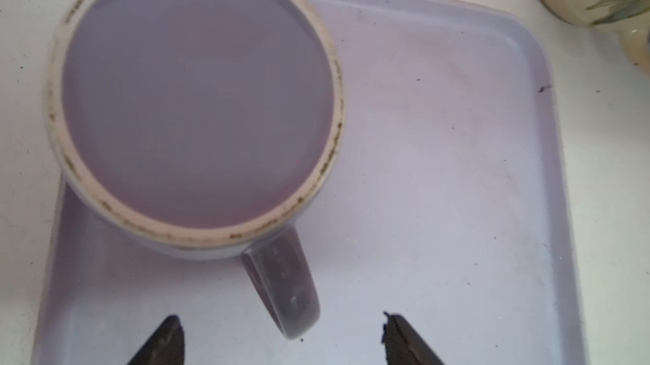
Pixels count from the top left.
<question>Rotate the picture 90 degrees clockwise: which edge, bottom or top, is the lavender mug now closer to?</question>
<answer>Top</answer>
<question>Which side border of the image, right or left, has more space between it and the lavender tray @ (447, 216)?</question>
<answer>Left</answer>
